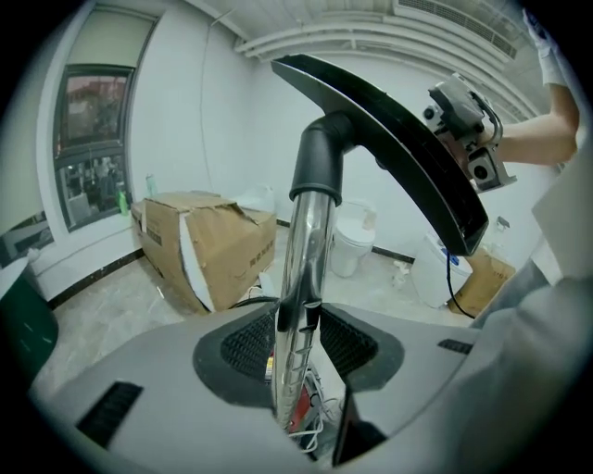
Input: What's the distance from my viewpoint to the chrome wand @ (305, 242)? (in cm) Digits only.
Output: 10.2
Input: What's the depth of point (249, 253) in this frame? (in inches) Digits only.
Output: 34.3
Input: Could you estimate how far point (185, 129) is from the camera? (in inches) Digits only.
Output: 39.3
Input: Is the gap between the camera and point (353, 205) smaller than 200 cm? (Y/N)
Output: Y.
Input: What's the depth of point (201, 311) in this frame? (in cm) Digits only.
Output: 65.8
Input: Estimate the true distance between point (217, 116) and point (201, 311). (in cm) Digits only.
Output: 200.4
